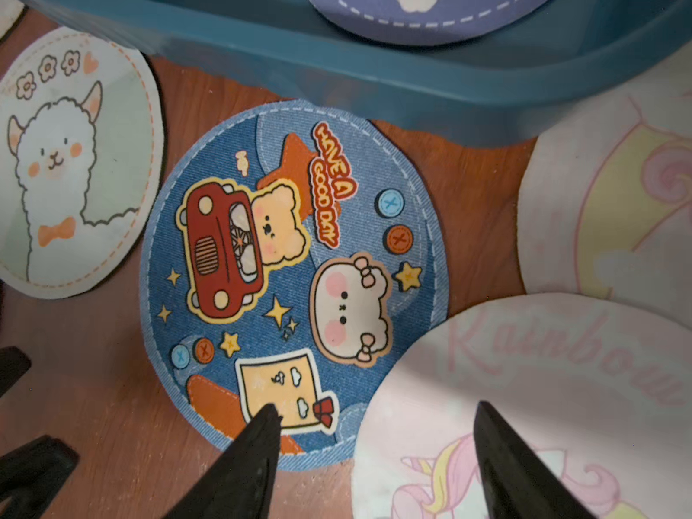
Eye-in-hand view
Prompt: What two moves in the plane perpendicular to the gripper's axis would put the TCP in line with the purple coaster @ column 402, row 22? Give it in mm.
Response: 9 mm right, then 118 mm up.

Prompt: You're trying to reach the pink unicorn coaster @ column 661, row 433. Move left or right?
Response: Right.

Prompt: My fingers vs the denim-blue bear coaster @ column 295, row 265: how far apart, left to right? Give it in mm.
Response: 45 mm left.

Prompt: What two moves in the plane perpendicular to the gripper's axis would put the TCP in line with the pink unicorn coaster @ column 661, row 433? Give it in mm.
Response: 111 mm right, then 22 mm down.

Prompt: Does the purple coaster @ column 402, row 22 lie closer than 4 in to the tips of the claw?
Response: No.

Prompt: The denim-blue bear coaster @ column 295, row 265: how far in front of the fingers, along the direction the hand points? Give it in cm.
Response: Roughly 7.1 cm.

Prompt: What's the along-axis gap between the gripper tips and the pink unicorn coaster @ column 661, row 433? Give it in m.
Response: Roughly 0.012 m.

